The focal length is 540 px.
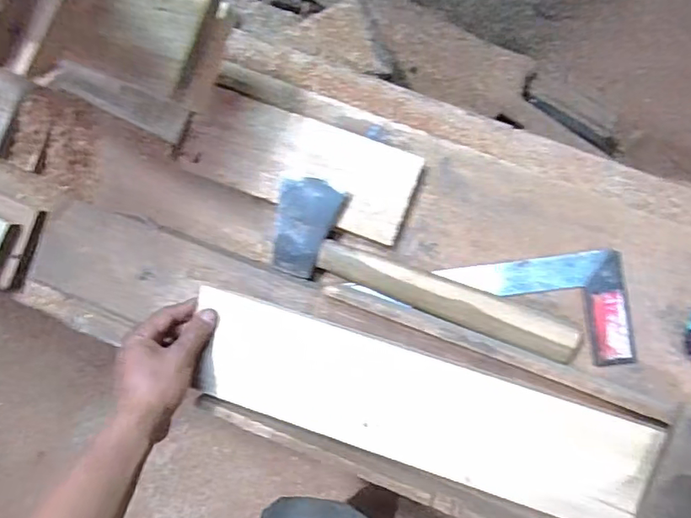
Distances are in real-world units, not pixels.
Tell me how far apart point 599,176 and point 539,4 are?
1.104 m

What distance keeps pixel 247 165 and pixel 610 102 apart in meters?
1.216

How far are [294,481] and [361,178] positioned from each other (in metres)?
0.866

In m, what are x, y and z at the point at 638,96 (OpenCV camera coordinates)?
(0.791, -0.439, 1.460)

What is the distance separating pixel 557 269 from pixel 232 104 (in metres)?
0.422

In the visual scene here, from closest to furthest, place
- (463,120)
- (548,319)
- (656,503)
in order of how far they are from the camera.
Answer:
(656,503) → (548,319) → (463,120)

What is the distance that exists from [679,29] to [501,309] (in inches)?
51.35

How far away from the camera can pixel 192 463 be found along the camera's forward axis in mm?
1274

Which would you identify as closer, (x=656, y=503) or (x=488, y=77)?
(x=656, y=503)

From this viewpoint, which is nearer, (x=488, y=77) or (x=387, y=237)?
(x=387, y=237)

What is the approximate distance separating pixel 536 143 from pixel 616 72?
1.023m

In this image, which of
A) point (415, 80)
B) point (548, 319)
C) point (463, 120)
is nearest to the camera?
point (548, 319)

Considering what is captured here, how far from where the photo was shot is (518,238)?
613 mm

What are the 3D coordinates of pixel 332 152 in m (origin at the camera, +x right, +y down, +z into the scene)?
(-0.015, -0.123, 0.622)

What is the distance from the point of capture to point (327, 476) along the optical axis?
120.9 cm

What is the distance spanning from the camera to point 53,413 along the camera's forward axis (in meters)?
1.368

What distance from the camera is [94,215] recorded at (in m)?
0.618

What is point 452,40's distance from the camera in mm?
1135

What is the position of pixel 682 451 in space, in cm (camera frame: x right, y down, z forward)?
(29.7, 16.9, 47.2)

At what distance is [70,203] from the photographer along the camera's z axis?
2.045 feet

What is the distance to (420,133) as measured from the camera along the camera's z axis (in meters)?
0.638

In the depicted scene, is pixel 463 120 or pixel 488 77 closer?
pixel 463 120

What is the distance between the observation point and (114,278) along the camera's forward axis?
2.012ft
